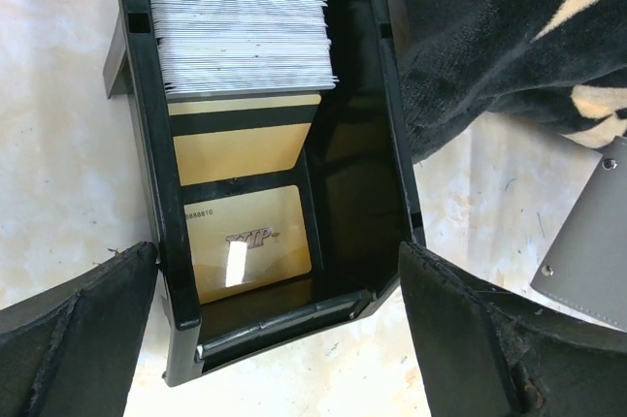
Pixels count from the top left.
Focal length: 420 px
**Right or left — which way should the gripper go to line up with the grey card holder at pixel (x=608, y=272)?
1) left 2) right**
2) right

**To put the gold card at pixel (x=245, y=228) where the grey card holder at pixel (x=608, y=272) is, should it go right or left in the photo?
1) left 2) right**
2) right

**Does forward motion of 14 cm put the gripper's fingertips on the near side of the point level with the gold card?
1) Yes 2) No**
2) No

